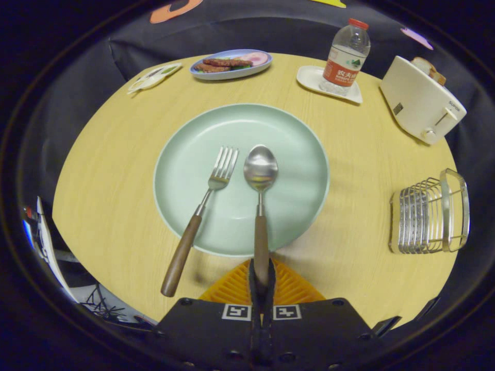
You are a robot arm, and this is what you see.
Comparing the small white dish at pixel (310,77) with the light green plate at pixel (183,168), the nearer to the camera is the light green plate.
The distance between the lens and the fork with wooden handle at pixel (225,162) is 19.9 centimetres.
